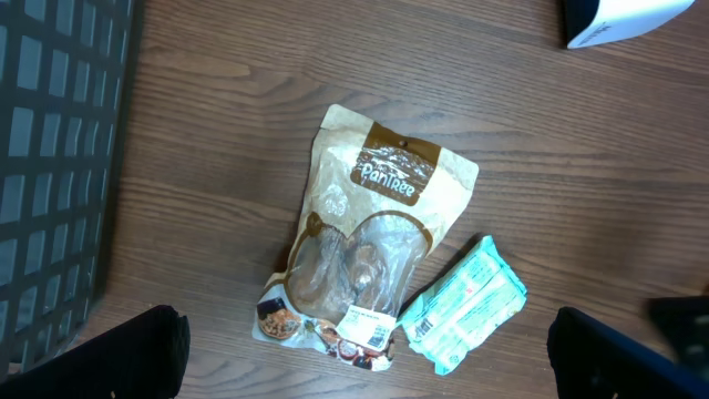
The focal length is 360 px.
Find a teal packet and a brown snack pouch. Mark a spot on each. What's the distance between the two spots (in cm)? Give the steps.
Teal packet: pixel (471, 300), depth ≈ 34.1 cm
Brown snack pouch: pixel (390, 183), depth ≈ 33.3 cm
Offset in the image plane ≈ 13.6 cm
Depth offset = 34.1 − 33.3 = 0.8 cm
Total distance = √(offset in the image plane² + depth offset²) = √(13.6² + 0.8²) = 13.6 cm
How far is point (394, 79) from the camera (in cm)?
34.2
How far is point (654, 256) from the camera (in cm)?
38.2
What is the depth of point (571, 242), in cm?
37.3
